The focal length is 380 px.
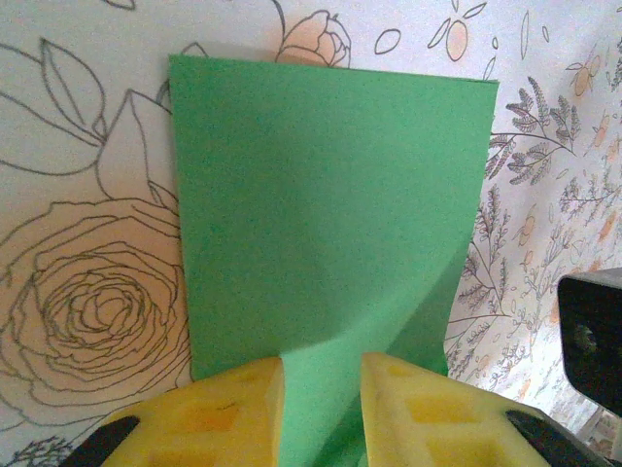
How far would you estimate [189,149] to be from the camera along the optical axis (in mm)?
62

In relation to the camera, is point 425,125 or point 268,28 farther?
point 425,125

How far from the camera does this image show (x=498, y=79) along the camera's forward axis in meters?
0.112

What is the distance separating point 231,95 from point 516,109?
0.339 feet

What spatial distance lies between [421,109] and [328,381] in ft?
0.254

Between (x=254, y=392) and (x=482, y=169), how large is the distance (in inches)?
3.81

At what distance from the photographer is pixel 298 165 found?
0.076 metres

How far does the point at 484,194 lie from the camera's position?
12.9cm

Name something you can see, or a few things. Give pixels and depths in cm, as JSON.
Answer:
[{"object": "sheet", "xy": [321, 174], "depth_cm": 8.0}]

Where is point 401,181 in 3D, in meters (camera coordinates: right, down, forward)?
(0.022, -0.014, 0.097)

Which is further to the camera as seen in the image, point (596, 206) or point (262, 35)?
point (596, 206)

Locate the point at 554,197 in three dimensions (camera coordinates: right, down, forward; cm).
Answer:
(10.9, -1.7, 17.0)

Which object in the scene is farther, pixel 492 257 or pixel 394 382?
pixel 492 257

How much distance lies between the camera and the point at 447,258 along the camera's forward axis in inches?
4.94

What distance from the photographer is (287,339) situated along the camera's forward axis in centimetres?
9.1

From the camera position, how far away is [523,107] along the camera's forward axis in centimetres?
12.7

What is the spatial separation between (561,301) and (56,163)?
151 millimetres

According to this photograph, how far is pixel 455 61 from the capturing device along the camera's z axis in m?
0.098
